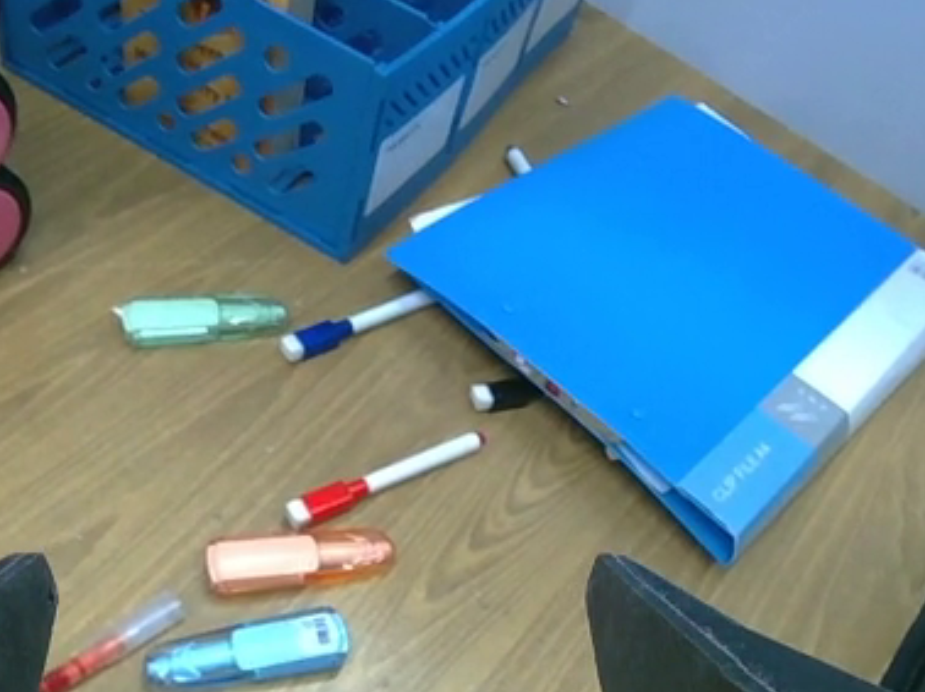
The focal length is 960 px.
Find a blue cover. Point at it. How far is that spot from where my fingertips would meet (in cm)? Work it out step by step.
Where the fingertips would meet: at (317, 580), depth: about 14.9 cm
Blue cover: at (659, 275), depth: about 54.8 cm
Ahead = object depth - fingertip depth = 54.8 - 14.9 = 39.9 cm
Right of the fingertips: about 17.9 cm
Down from the fingertips: about -12.4 cm
Total distance = sqrt(ahead^2 + right^2 + down^2) = sqrt(39.9^2 + 17.9^2 + (-12.4)^2) = 45.5 cm
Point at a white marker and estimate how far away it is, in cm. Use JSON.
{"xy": [334, 497], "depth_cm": 45.1}
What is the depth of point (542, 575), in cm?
46.1
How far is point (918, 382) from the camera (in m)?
0.58
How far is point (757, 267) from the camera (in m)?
0.57
